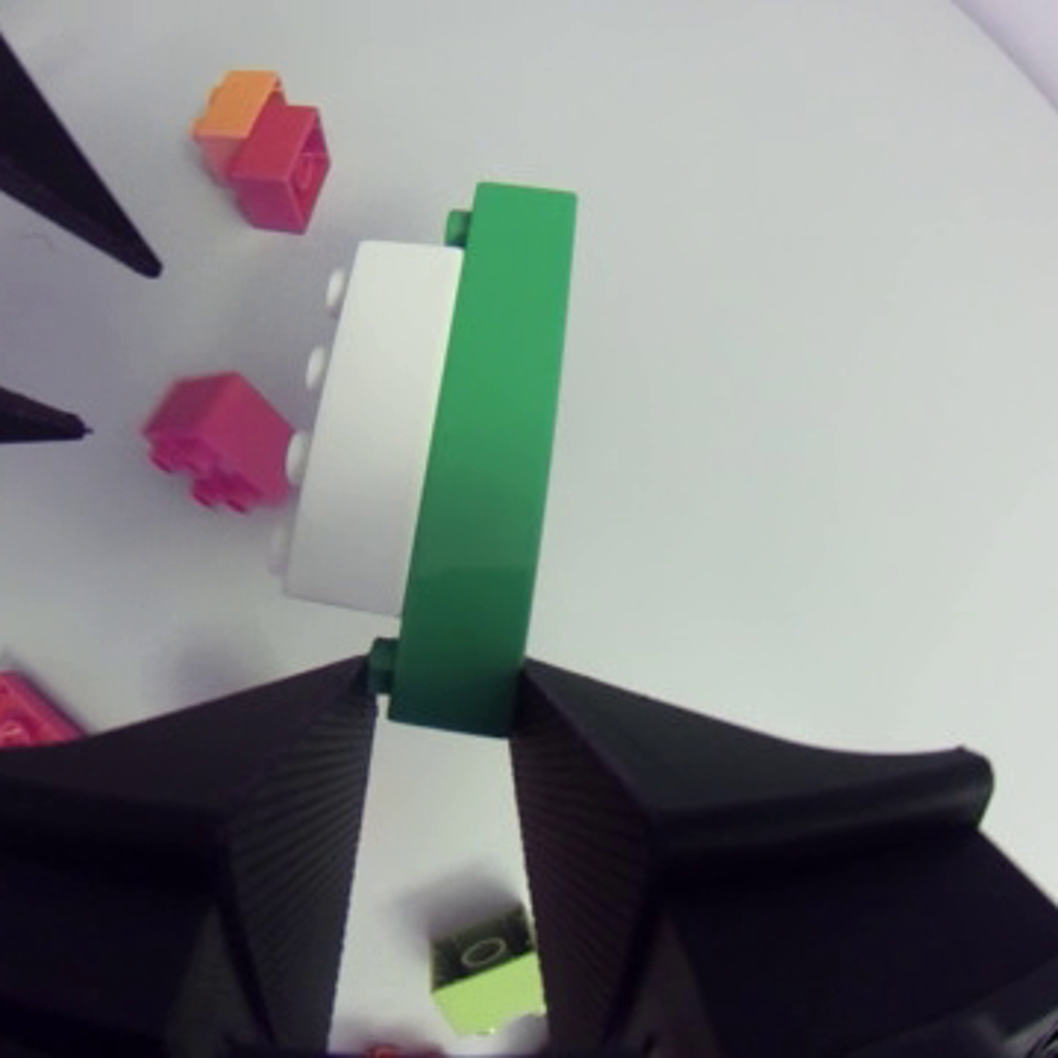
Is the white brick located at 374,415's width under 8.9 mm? no
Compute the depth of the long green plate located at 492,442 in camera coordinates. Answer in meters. ~0.119 m
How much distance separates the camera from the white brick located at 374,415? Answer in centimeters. ~12.1 cm
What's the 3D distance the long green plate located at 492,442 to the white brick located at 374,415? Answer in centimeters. ~2.2 cm
